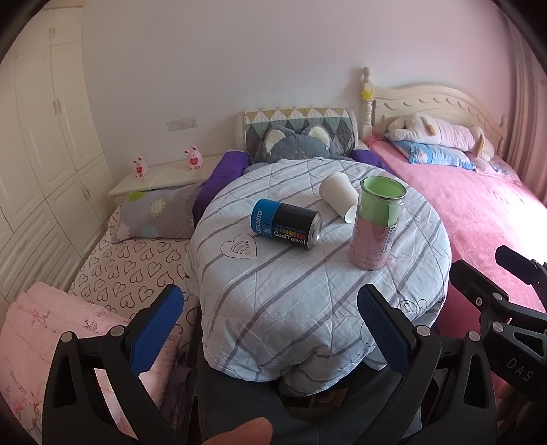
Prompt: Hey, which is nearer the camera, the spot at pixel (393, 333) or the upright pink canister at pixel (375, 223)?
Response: The spot at pixel (393, 333) is nearer the lens.

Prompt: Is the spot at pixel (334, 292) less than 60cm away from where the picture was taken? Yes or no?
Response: Yes

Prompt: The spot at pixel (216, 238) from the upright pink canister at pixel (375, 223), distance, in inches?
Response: That's roughly 11.0in.

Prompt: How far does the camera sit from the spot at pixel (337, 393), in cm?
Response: 60.0cm.

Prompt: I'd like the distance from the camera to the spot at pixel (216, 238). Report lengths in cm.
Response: The spot at pixel (216, 238) sits about 39.1cm away.

